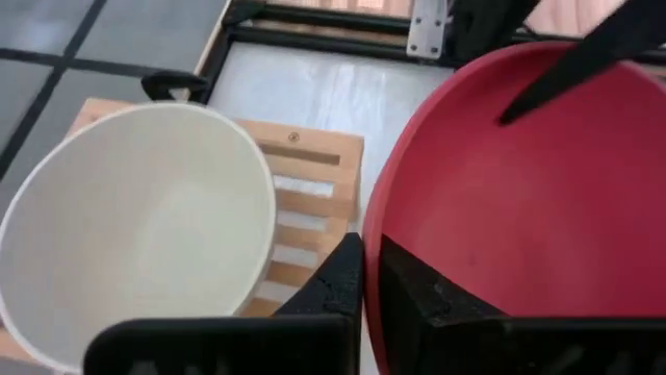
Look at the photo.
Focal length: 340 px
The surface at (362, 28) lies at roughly 55.0 centimetres from the camera.
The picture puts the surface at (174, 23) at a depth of 171.0 centimetres.
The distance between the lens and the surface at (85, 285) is 20.5 centimetres.
